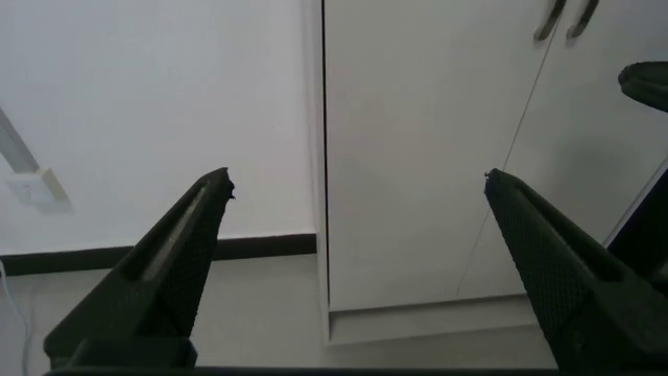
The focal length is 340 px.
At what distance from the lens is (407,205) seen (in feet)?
1.31

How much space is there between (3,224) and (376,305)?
26.21 inches

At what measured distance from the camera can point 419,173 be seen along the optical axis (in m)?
0.37

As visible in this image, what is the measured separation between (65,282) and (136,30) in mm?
514

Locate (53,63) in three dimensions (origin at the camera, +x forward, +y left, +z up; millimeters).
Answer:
(468, 389, 177)

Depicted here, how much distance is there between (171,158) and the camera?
565 millimetres

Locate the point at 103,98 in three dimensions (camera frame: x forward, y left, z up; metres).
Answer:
(0.500, 0.341, 0.136)

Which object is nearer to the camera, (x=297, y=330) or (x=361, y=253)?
(x=361, y=253)

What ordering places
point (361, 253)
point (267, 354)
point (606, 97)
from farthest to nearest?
point (267, 354)
point (361, 253)
point (606, 97)

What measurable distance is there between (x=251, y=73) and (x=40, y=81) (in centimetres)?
29.6

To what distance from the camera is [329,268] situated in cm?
45.3

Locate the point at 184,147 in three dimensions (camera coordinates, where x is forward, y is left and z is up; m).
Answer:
(0.558, 0.246, 0.071)

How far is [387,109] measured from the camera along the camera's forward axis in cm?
31.8

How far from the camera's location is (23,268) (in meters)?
0.65

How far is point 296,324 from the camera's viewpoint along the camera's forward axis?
617mm

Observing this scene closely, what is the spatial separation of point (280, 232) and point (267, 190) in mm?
103

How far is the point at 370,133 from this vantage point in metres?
0.33

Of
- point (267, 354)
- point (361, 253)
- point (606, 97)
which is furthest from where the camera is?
point (267, 354)

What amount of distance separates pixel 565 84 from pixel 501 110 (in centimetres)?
6.2

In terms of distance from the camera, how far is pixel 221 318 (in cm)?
62.2

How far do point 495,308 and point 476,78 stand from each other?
1.643 ft

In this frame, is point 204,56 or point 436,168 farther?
point 204,56

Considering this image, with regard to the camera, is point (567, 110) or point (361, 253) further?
point (361, 253)
